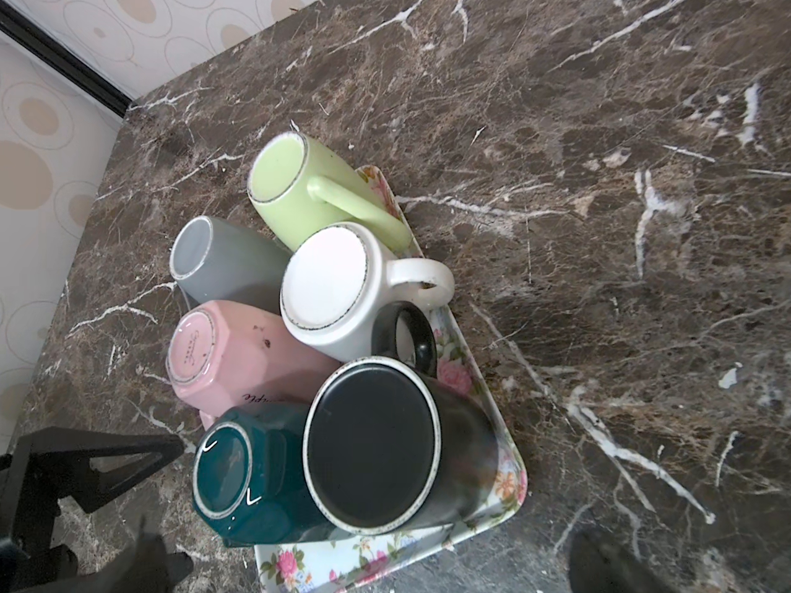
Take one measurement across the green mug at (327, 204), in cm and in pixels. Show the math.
Physical span ≈ 7.4 cm
Edge pixels: (287, 245), (358, 174)
Span in pixels = √((358 - 287)² + (245 - 174)²) = 100 px
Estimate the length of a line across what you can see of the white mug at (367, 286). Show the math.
Physical span ≈ 7.4 cm
Edge pixels: (333, 357), (386, 247)
Span in pixels = √((386 - 333)² + (357 - 247)²) = 122 px
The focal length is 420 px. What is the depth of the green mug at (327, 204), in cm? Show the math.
Distance = focal length · physical span / span in pixels = 420 · 7.4 / 100 = 31.1 cm
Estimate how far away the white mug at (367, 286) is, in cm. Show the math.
Distance = focal length · physical span / span in pixels = 420 · 7.4 / 122 = 25.5 cm
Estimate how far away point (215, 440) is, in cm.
23.5
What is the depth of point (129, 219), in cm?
64.0
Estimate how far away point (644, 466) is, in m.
0.225
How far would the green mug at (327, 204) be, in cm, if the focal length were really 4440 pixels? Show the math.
Distance = focal length · physical span / span in pixels = 4440 · 7.4 / 100 = 328.6 cm
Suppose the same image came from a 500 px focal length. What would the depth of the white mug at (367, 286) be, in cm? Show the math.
Distance = focal length · physical span / span in pixels = 500 · 7.4 / 122 = 30.3 cm
